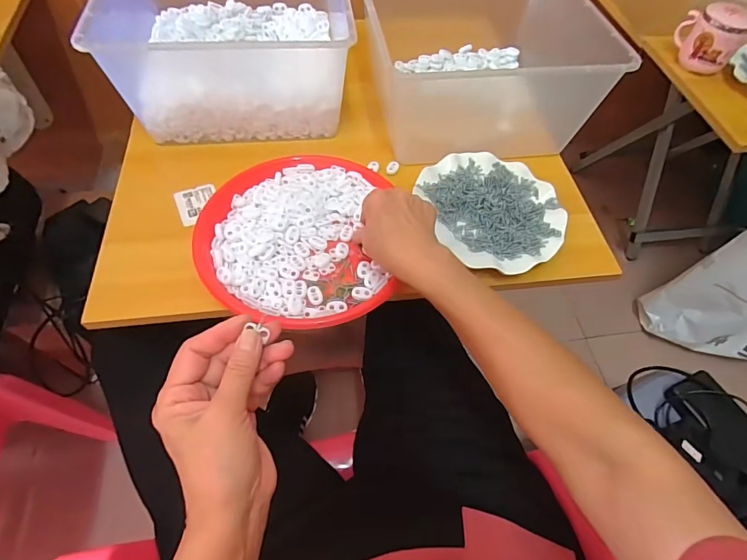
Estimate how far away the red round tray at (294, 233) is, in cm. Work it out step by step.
Edges: (199, 278), (393, 278)
True size ≈ 22.1 cm
Apparent size = 393 − 199 = 194 px
Focal length ≈ 420 px
Depth = focal length × true size ÷ apparent size = 420 × 22.1 ÷ 194 = 47.8 cm
